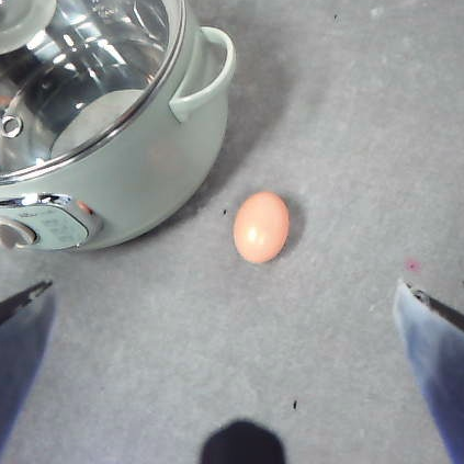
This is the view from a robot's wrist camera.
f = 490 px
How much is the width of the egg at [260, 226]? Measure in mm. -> 44
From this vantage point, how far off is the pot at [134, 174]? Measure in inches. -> 13.9
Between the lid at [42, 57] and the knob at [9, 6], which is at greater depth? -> lid
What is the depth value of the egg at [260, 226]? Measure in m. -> 0.375
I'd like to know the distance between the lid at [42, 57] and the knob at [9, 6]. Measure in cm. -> 12.4
